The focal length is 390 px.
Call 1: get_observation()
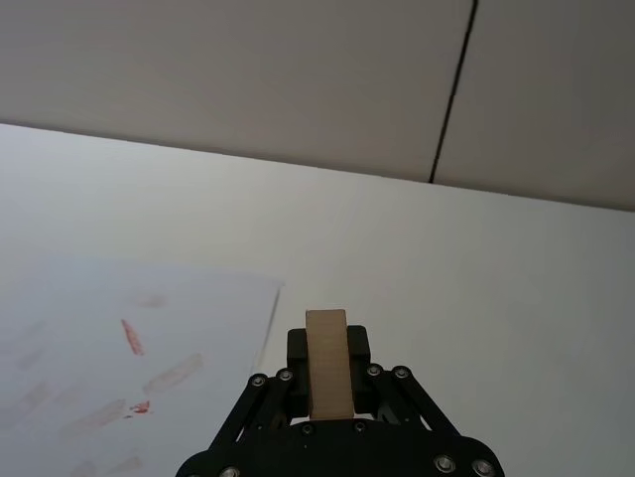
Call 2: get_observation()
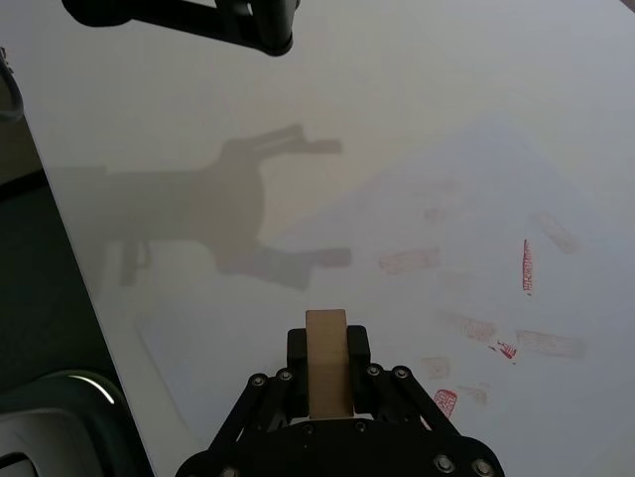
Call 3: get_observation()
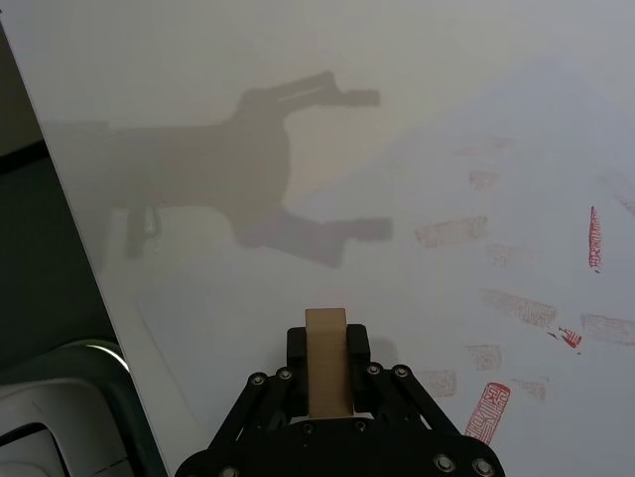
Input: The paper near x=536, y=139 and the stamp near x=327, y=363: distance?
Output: roughly 19.0 centimetres
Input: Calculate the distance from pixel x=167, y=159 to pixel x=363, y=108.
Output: roughly 12.7 centimetres
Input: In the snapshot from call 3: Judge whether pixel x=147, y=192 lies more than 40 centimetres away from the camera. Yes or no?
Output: no
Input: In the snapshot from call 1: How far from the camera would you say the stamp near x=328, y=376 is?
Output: roughly 15.7 centimetres
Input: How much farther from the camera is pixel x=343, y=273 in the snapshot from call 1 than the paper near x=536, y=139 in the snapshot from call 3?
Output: 10.3 centimetres
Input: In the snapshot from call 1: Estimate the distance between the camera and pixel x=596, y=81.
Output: roughly 32.4 centimetres
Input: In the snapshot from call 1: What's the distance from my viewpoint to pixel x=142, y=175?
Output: roughly 43.1 centimetres
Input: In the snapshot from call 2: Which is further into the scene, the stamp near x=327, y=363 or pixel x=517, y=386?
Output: pixel x=517, y=386
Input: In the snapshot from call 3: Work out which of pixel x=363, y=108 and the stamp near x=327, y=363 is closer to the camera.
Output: the stamp near x=327, y=363
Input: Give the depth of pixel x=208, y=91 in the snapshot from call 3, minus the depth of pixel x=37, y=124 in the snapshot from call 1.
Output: -24.6 centimetres
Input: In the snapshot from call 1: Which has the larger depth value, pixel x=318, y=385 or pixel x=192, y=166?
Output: pixel x=192, y=166
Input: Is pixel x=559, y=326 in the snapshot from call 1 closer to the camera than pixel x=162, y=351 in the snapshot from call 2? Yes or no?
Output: no
